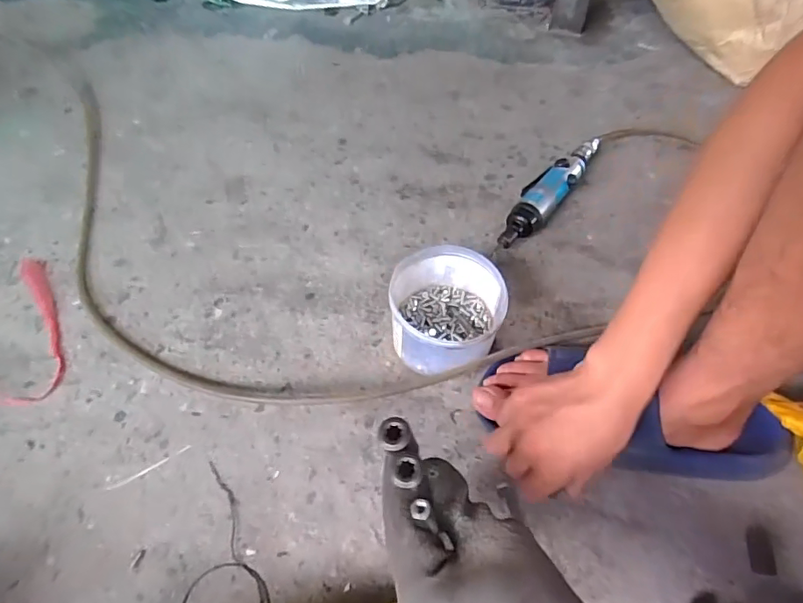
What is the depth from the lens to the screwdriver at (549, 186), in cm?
66.0
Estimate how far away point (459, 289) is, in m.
0.485
